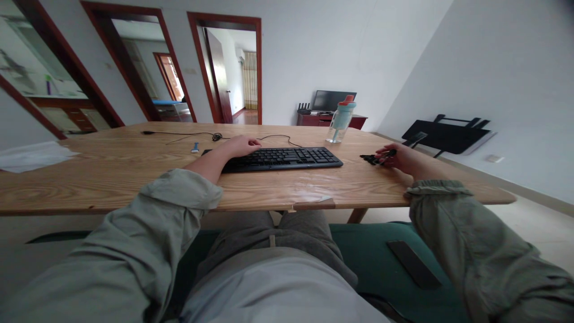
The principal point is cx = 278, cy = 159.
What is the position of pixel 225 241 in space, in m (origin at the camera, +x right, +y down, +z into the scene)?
(-0.151, 0.310, 0.396)

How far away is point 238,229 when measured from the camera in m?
0.454

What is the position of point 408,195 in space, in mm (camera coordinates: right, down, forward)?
(292, 107, 309)

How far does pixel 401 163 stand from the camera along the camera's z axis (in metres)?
0.361

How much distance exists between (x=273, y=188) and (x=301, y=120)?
2338 millimetres

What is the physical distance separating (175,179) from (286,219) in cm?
47.6

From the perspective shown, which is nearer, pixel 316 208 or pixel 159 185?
pixel 159 185

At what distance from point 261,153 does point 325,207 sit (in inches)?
10.51

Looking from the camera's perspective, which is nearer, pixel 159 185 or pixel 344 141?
pixel 159 185

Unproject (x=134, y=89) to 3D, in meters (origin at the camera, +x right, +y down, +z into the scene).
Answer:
(-2.198, -1.422, 2.115)

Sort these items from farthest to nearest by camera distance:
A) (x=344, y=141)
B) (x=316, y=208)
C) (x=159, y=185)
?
(x=344, y=141), (x=316, y=208), (x=159, y=185)

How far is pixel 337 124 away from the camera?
584mm

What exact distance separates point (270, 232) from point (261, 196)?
0.239 meters

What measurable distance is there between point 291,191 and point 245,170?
0.146m

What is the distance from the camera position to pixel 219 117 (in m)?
2.740

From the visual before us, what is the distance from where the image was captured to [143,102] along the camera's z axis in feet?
7.799

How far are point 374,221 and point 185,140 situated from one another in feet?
4.123

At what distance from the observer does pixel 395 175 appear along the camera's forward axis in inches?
15.68

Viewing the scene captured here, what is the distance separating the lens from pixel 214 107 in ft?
8.231

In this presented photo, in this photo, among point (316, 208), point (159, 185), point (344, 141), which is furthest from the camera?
point (344, 141)

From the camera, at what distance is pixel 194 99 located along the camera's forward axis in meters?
2.283

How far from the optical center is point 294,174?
0.374 meters
